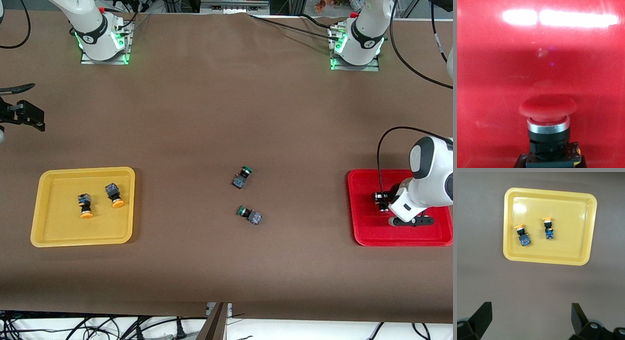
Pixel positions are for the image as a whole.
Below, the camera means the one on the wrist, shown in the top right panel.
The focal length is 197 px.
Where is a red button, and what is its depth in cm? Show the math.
Location: (547, 107)
Endpoints: (518, 108), (576, 108)
Size in the image = 576 − 518 = 58 px
Actual size ≈ 4.2 cm
Depth = focal length × actual size / size in the image = 197 × 4.2 / 58 = 14.3 cm
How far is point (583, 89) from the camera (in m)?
0.160
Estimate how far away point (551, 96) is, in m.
0.159
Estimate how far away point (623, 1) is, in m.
0.144
